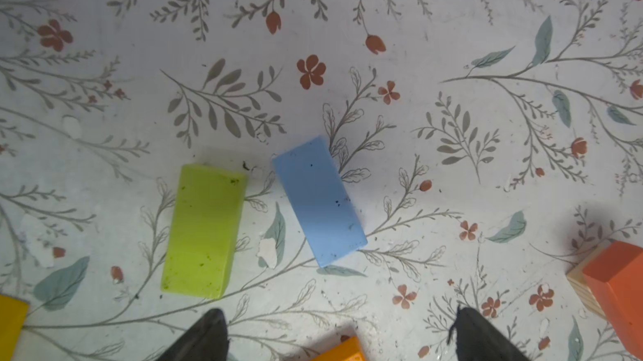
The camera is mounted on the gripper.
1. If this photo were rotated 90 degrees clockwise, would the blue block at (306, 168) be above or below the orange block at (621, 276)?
Above
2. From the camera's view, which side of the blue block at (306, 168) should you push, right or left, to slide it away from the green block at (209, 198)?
Left
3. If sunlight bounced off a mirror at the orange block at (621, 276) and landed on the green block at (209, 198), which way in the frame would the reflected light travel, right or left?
Left
